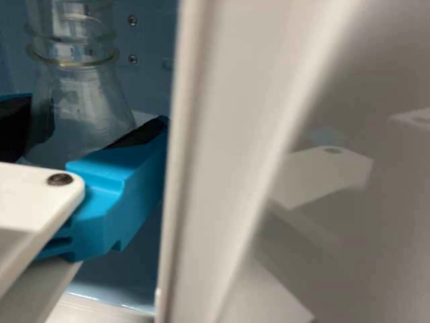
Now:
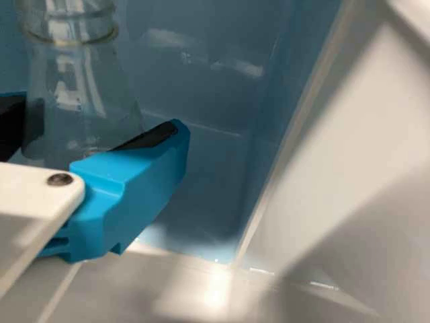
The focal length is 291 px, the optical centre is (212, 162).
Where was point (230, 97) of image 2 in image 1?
hidden
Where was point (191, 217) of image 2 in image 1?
[147, 281]
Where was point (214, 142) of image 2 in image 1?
hidden
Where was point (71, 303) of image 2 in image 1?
out of view
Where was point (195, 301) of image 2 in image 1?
out of view
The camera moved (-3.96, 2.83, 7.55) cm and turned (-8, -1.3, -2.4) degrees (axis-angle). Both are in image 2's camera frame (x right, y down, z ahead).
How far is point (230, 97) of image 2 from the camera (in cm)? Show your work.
In image 1: hidden, so can't triangulate
Depth ≈ 24.0 cm
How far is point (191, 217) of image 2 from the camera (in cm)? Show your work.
In image 1: (147, 281)
Lens distortion: small
With the camera's turn undone = (147, 281) rotated by (8, 1.3, 2.4) degrees = (153, 233)
Shift in x = 153 - 191 = -38 px
Pixels from centre = 153 - 212 = -59 px
Depth = (focal length * move right - pixels from centre * move ahead) / shift = (291 * (-3.96) - (-59) * 7.55) / (-38) = (-1152.36 - (-445.45)) / (-38) = -706.91 / (-38) = 18.6 cm
